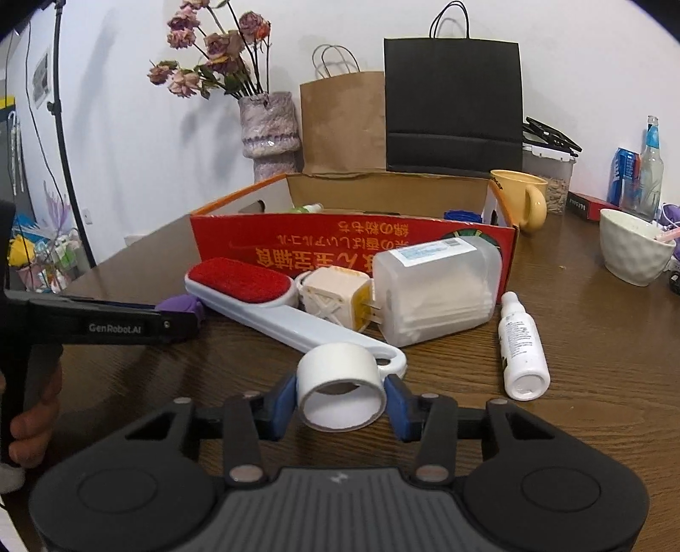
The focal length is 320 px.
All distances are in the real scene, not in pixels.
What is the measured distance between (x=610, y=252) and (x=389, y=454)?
36.3 centimetres

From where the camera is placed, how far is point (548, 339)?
0.210 m

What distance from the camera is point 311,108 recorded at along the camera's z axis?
608 millimetres

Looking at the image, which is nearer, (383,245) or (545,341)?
(545,341)

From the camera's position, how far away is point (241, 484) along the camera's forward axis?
5.2cm

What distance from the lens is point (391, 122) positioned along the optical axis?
51.5 cm

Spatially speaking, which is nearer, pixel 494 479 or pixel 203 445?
pixel 494 479

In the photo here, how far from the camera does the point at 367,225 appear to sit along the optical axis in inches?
9.93

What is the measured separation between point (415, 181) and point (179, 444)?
448 mm

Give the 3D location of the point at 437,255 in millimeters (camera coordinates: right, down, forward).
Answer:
(61, -32, 191)

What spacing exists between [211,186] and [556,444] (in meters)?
1.016

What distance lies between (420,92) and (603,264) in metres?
0.419

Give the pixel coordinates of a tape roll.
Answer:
(340, 384)

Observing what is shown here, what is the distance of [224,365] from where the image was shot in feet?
0.711

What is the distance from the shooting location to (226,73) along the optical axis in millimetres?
489

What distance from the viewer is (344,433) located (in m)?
0.161

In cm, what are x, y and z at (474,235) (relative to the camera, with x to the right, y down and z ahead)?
(10.3, -5.5, 22.6)

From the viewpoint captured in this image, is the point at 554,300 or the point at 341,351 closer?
the point at 341,351
